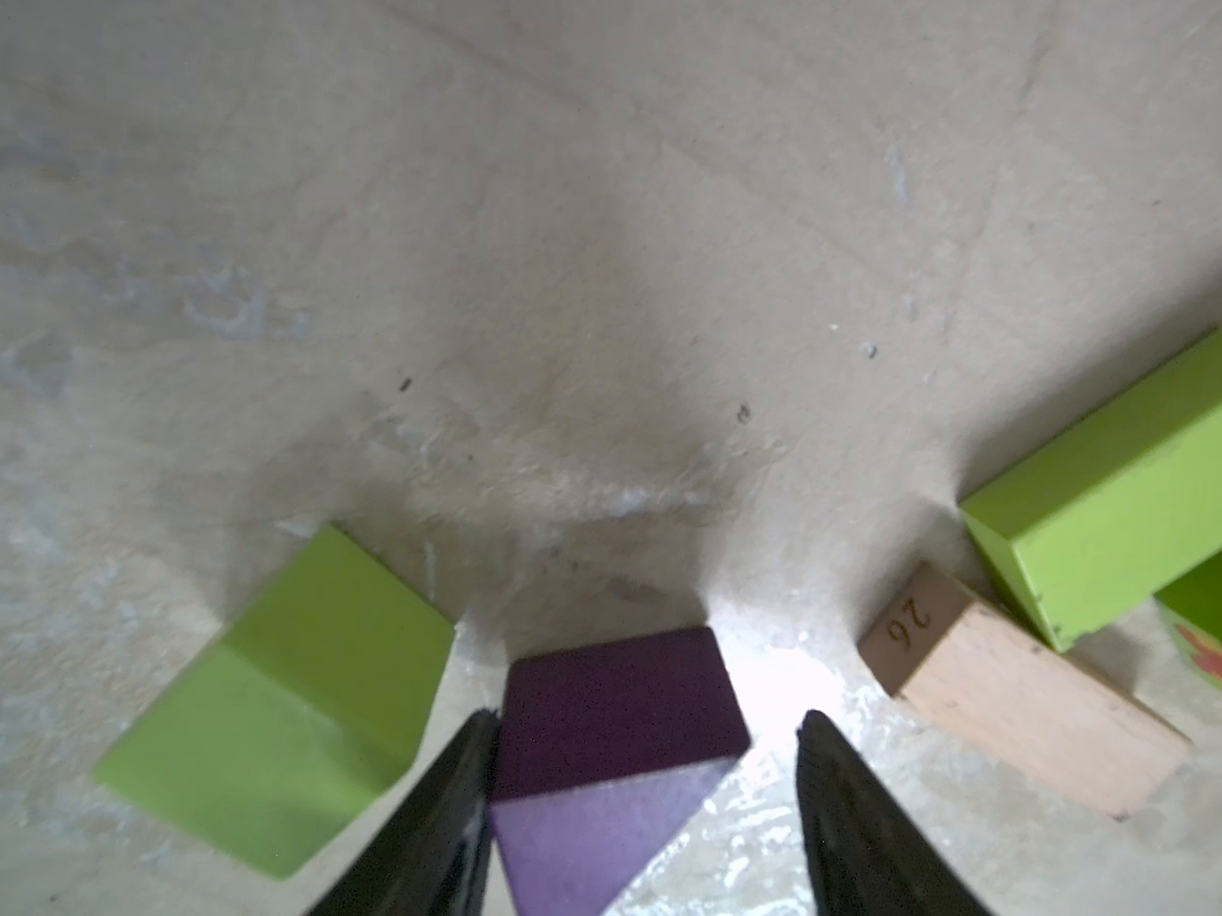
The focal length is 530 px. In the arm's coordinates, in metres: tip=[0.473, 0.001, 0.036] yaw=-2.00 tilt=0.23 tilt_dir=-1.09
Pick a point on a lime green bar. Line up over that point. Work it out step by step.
Lime green bar: at (1215, 442)
Where the gripper would land: (651, 733)
Gap right in the picture ≈ 0.097 m
Gap up in the picture ≈ 0.047 m
Picture right, in the arm's axes = (cos(yaw), sin(yaw)) = (cos(-2.00), sin(-2.00)) = (-0.416, -0.909)
Picture up, in the arm's axes = (-sin(yaw), cos(yaw)) = (0.909, -0.416)
Move = gap right × picture right + gap up × picture up = 0.097 × (-0.416, -0.909) + 0.047 × (0.909, -0.416) = (0.002, -0.108) m
Goal = tip + move = (0.473, 0.001) + (0.002, -0.108) = (0.475, -0.107) m
Length of the move = √(0.002² + (-0.108)²) = 0.108 m
Lined up already (within 0.02 m)? 0.108 ≥ 0.02, so no
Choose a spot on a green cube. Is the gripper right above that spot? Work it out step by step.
Green cube: at (274, 741)
Where the gripper would land: (651, 733)
Gap right in the picture ≈ -0.053 m
Gap up in the picture ≈ 0.019 m
Picture right, in the arm's axes = (cos(yaw), sin(yaw)) = (cos(-2.00), sin(-2.00)) = (-0.416, -0.909)
Picture up, in the arm's axes = (-sin(yaw), cos(yaw)) = (0.909, -0.416)
Move = gap right × picture right + gap up × picture up = -0.053 × (-0.416, -0.909) + 0.019 × (0.909, -0.416) = (0.039, 0.040) m
Goal = tip + move = (0.473, 0.001) + (0.039, 0.040) = (0.512, 0.041) m
Length of the move = √(0.039² + 0.040²) = 0.056 m
Lined up (within 0.02 m)? 0.056 ≥ 0.02, so no
